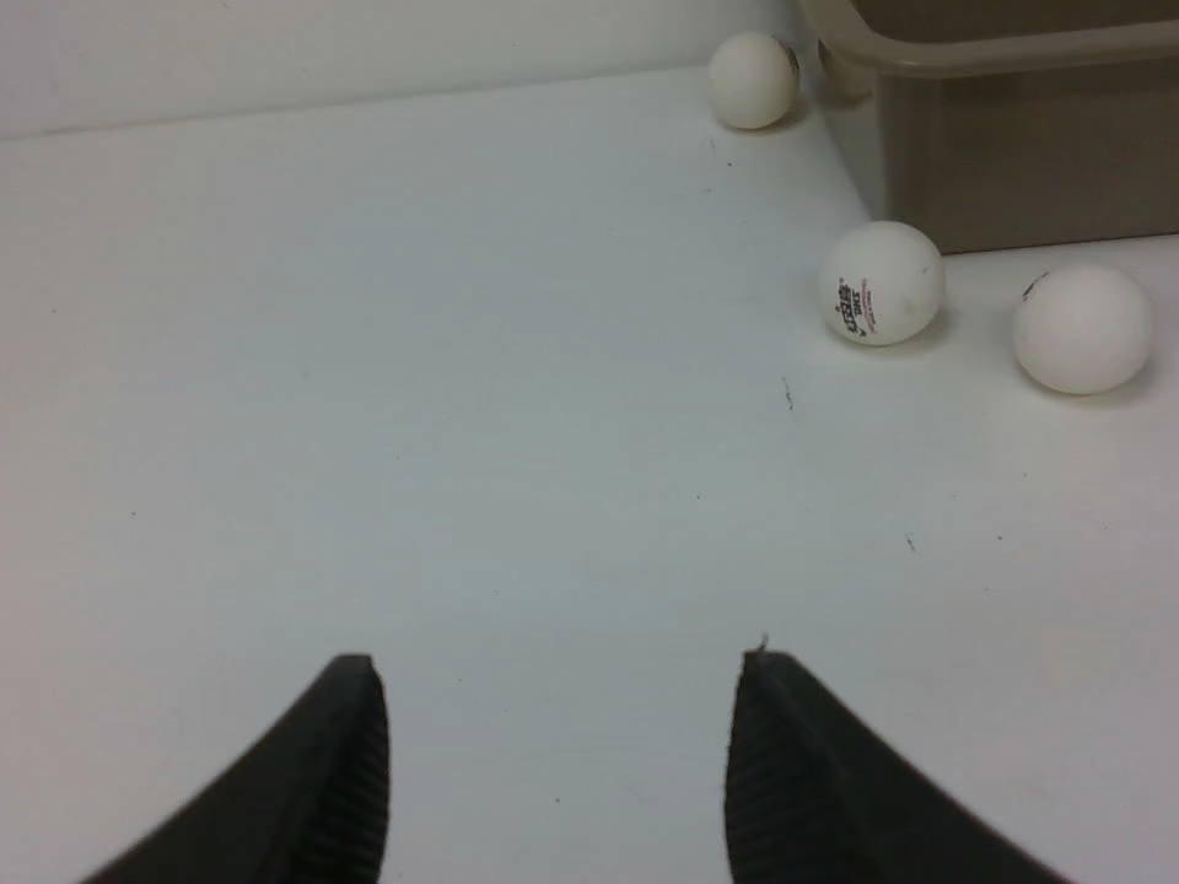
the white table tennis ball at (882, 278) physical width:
4cm
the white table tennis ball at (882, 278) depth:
35cm
